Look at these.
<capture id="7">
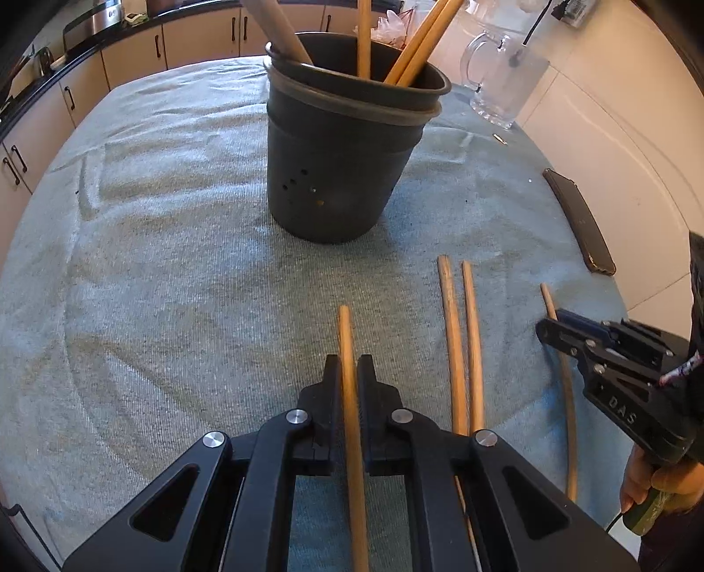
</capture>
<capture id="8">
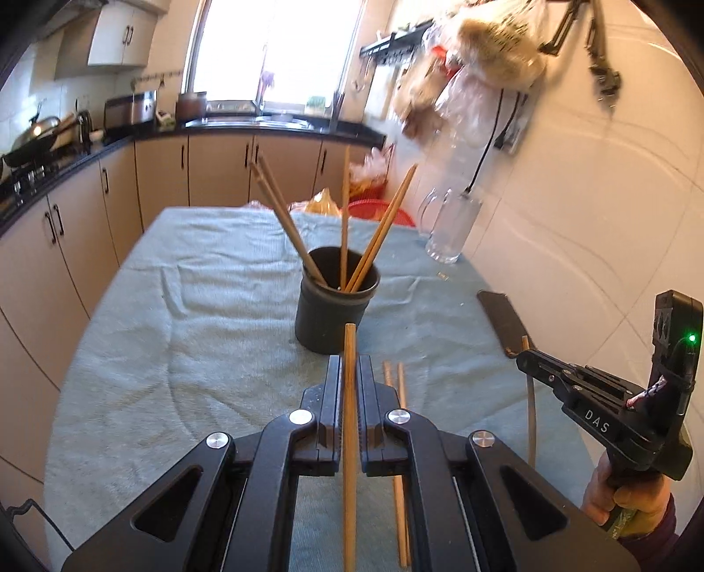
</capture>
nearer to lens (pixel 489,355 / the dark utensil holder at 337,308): dark utensil holder at 337,308
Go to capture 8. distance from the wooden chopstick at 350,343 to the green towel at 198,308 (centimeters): 26.5
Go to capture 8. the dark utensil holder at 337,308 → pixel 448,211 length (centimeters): 37.8
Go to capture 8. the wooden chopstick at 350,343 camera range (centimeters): 13.4
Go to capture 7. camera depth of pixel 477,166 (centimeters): 23.4
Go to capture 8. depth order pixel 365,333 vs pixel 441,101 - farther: pixel 441,101
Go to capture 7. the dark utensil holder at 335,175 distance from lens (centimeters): 10.9
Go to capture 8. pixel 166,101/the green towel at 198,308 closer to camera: green towel at 198,308
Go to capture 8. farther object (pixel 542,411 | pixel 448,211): pixel 448,211
